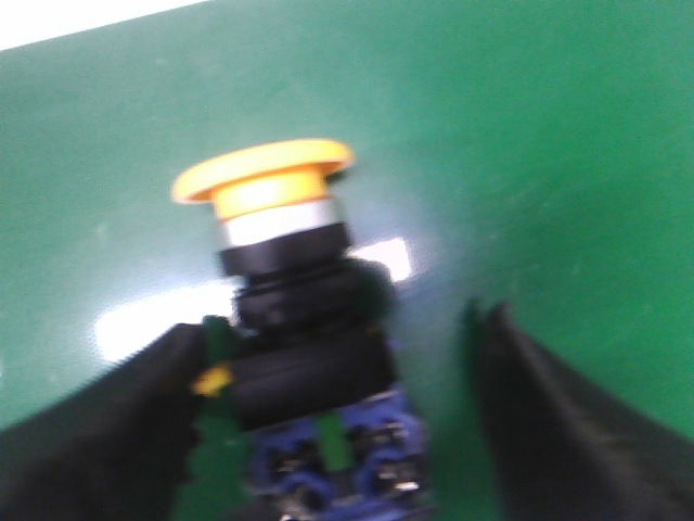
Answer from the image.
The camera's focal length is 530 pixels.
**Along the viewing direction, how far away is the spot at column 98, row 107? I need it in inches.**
Depth: 5.7 inches.

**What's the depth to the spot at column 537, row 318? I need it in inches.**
Approximately 5.7 inches.

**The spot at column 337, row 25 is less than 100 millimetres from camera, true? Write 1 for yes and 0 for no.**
0

